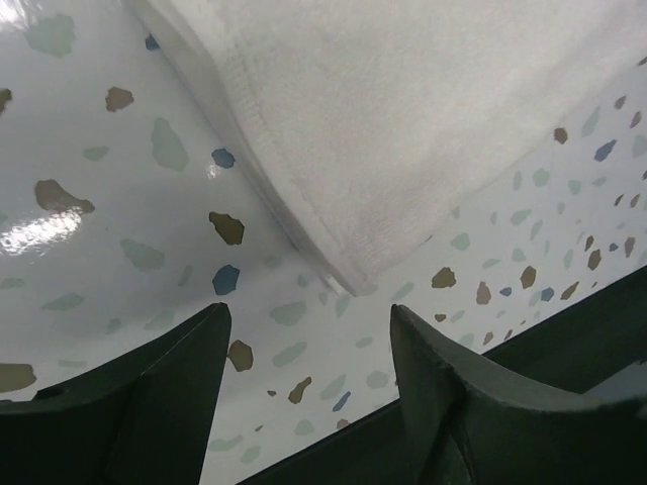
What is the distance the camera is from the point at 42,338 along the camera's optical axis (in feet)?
0.528

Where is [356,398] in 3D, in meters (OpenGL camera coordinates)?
(0.017, -0.098, -0.253)

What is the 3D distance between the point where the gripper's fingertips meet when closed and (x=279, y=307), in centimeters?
5.7

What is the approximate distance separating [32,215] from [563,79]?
0.806 feet

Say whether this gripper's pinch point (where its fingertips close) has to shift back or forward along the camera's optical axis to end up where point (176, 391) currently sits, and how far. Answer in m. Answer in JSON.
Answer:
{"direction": "back", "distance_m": 0.053}

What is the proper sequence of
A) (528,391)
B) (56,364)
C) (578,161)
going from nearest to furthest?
1. (528,391)
2. (56,364)
3. (578,161)

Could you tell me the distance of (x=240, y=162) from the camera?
0.164 m

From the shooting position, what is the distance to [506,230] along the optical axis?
25.0 centimetres

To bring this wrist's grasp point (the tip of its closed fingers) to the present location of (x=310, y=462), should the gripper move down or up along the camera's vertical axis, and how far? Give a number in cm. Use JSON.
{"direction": "down", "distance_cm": 11.6}

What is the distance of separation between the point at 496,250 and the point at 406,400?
165mm

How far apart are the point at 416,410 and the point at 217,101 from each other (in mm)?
122

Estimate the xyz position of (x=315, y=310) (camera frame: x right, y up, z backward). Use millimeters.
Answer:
(-8, -35, -213)

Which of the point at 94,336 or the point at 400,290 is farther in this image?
the point at 400,290

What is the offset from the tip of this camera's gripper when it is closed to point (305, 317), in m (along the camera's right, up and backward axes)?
(-0.005, -0.014, -0.063)

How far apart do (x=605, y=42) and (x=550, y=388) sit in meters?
0.214

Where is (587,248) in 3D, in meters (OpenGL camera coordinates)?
(0.194, -0.002, -0.294)

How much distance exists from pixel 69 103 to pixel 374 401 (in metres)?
0.232

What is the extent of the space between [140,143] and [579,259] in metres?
0.303

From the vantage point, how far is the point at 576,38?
0.194 m

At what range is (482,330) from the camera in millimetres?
279

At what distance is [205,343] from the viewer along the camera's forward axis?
118mm

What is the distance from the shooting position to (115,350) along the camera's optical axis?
0.175 metres

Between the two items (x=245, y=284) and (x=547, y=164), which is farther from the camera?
(x=547, y=164)

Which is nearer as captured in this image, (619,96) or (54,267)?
(54,267)

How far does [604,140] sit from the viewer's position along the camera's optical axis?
0.255 metres

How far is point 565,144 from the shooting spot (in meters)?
0.242

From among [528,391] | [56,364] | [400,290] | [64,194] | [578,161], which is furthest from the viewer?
[578,161]
